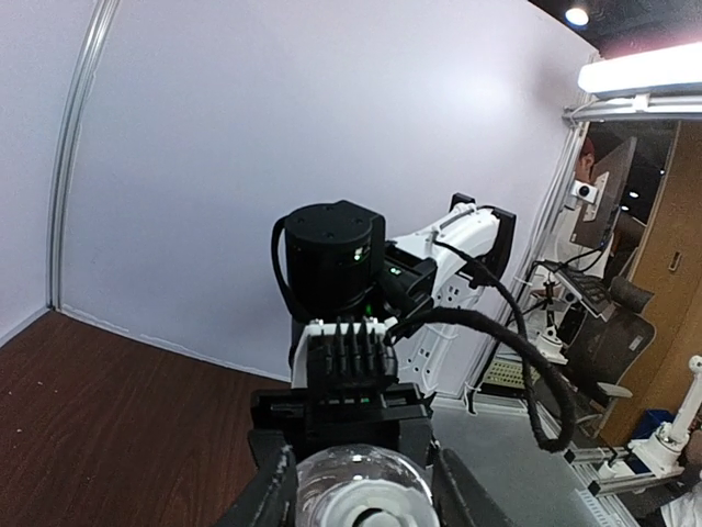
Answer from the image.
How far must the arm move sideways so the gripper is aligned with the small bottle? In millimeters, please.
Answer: 3 mm left
